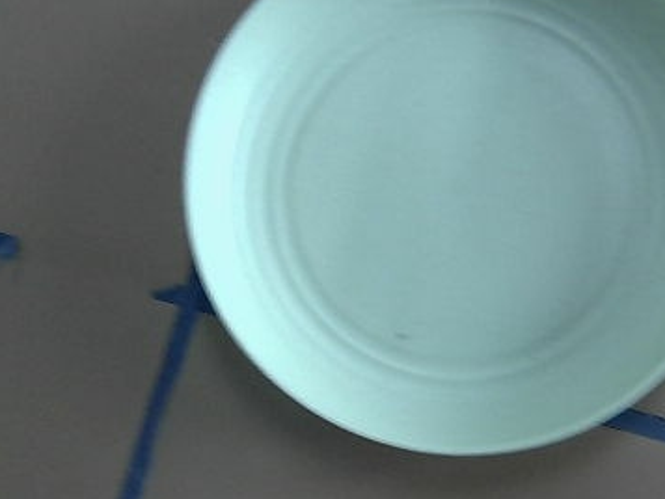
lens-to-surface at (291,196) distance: 38.7 centimeters
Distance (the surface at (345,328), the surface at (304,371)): 2.7 centimeters
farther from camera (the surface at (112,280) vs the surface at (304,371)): The surface at (112,280)
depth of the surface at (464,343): 35.8 centimeters
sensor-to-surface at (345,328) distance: 36.8 centimeters
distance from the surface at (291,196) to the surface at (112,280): 9.4 centimeters
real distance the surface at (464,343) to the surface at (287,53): 15.1 centimeters
